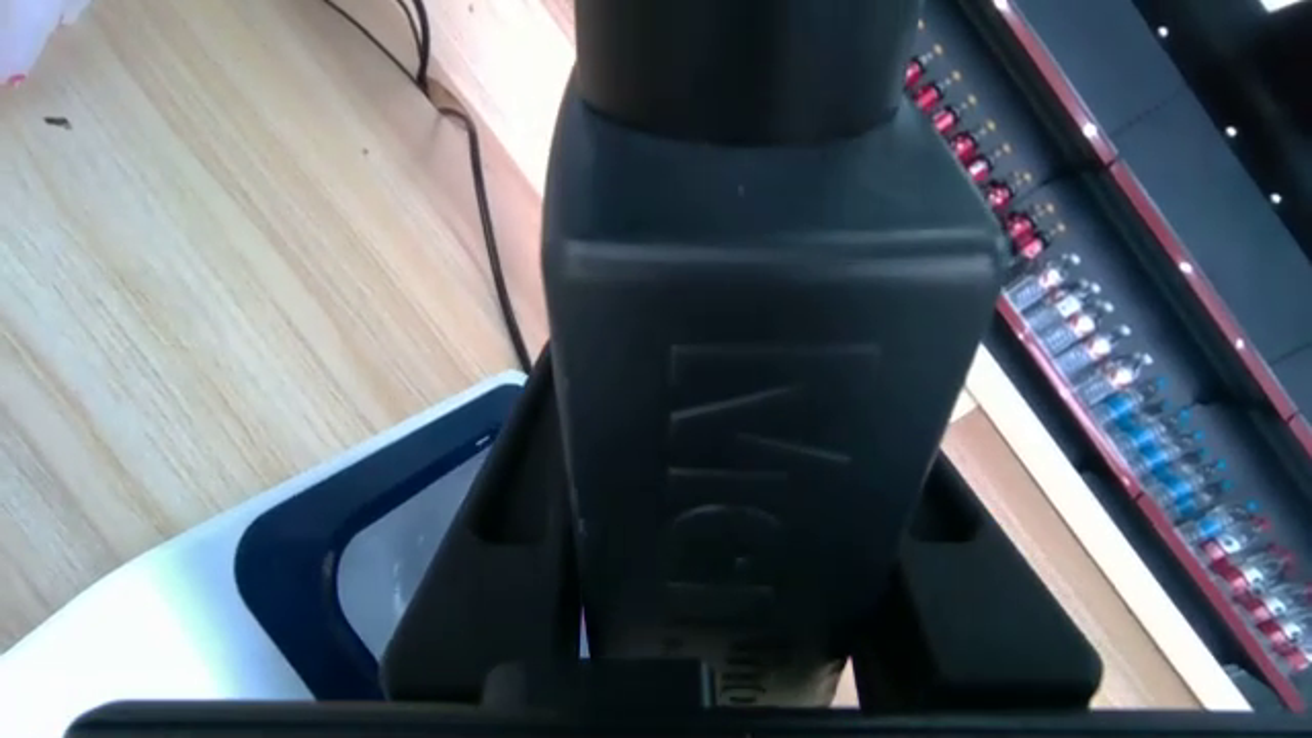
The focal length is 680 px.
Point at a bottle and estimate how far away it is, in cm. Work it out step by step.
Position in the image: (1118, 372)
Edges: (1077, 396), (1151, 356)
Size in the image = √((1151 − 1077)² + (396 − 356)²) = 84 px
Real size ≈ 19.6 cm
Distance = focal length × real size / size in the image = 680 × 19.6 / 84 = 158.7 cm
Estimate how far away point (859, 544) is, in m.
0.07
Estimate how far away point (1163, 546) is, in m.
1.83
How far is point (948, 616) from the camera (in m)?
0.07
